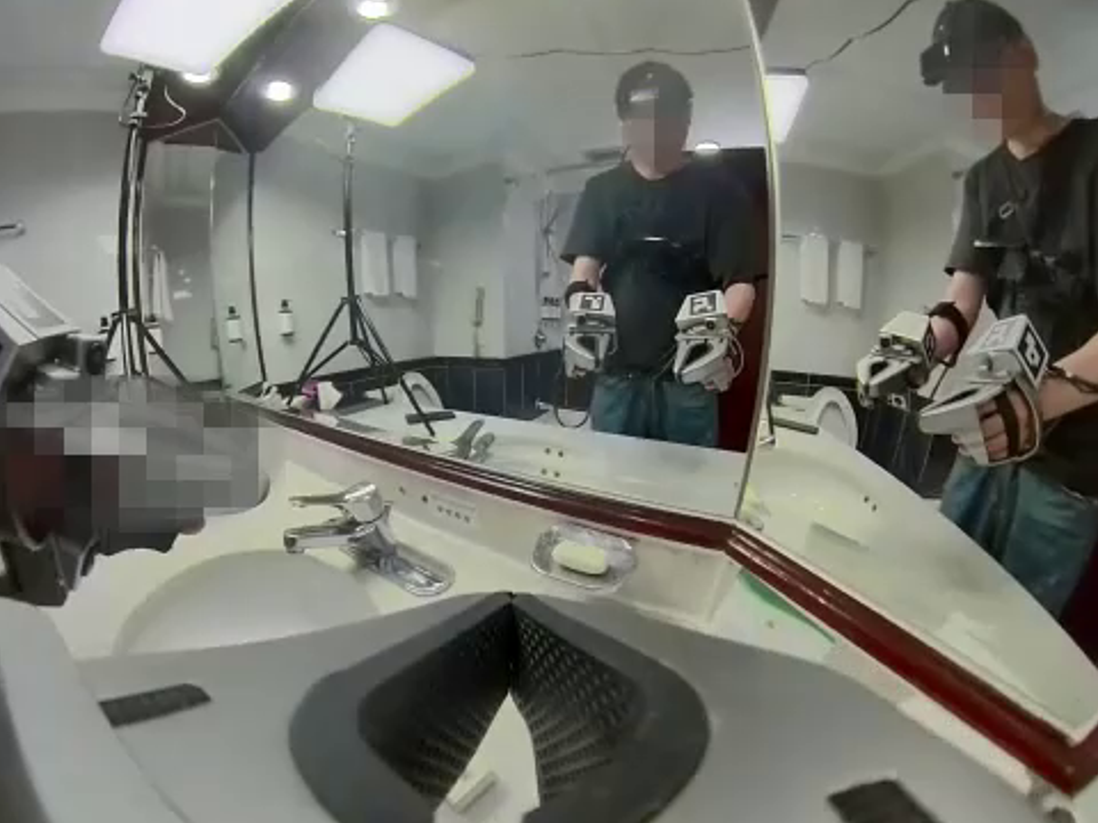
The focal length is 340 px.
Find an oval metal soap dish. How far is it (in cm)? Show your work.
Pixel: (616, 549)
Endpoints: (535, 543), (632, 570)
Span in pixels = sqrt((632 - 535)^2 + (570 - 543)^2) = 101 px
True span ≈ 10.8 cm
Distance = focal length * true span / span in pixels = 340 * 10.8 / 101 = 36.4 cm
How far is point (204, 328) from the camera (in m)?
1.173
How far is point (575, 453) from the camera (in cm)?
85.1
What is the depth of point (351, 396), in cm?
149.3
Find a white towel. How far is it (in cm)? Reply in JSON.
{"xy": [815, 245], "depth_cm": 141.7}
